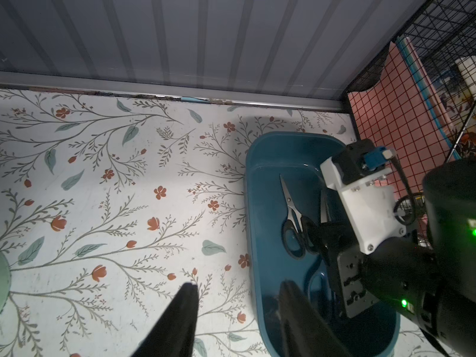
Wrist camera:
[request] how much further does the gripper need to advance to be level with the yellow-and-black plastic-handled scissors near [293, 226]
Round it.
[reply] Roughly 17 cm.
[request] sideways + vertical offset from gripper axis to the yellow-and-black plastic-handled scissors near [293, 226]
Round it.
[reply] 8 cm right, 10 cm down.
